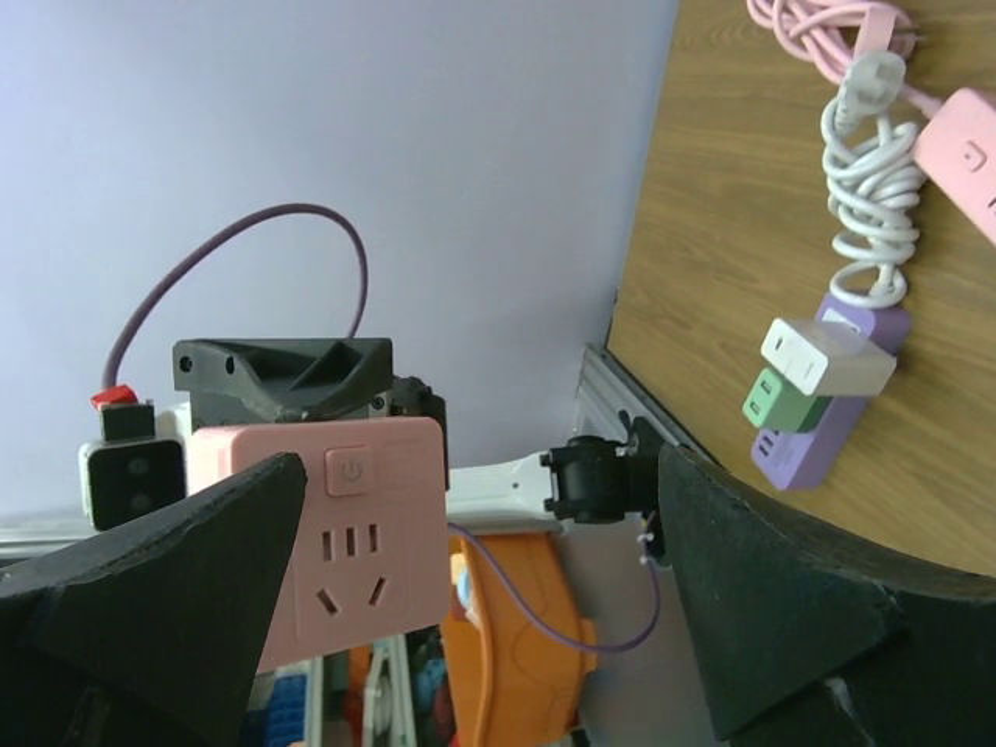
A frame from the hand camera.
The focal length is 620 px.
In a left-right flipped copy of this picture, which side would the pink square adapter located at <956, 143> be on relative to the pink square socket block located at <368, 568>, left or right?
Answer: Left.
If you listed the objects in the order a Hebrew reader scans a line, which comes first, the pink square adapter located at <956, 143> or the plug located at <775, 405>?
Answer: The pink square adapter.
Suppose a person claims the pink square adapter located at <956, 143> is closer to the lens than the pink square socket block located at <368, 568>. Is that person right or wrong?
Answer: Wrong.
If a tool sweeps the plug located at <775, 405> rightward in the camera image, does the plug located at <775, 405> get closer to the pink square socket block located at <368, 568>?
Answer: No.
